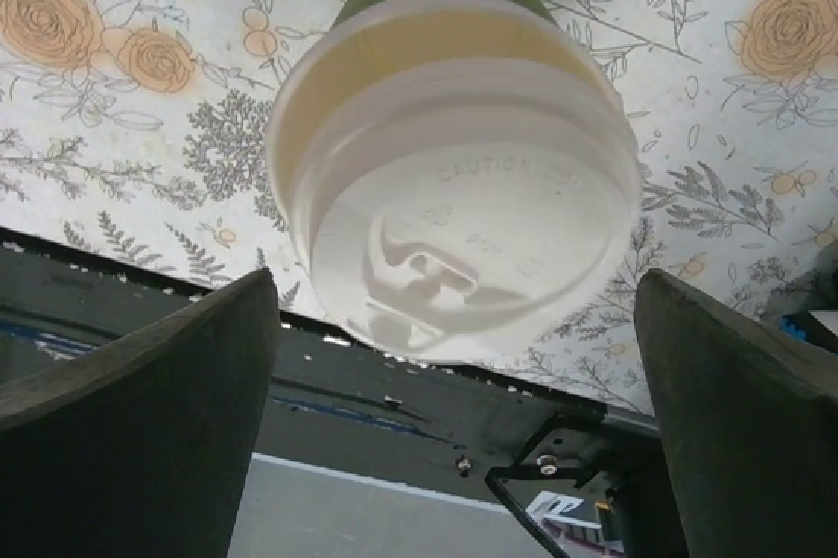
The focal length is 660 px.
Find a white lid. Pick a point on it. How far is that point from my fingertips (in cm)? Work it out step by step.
Where the fingertips would meet: at (455, 283), depth ≈ 14.9 cm
White lid: at (469, 186), depth ≈ 13.8 cm
Ahead = object depth − fingertip depth = 13.8 − 14.9 = -1.1 cm
Right of the fingertips ≈ 0.3 cm
Down from the fingertips ≈ -2.2 cm
Distance = √(ahead² + right² + down²) = √((-1.1)² + 0.3² + (-2.2)²) = 2.5 cm
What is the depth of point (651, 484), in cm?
41.7
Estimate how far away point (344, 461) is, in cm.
42.4
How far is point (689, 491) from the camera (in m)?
0.115
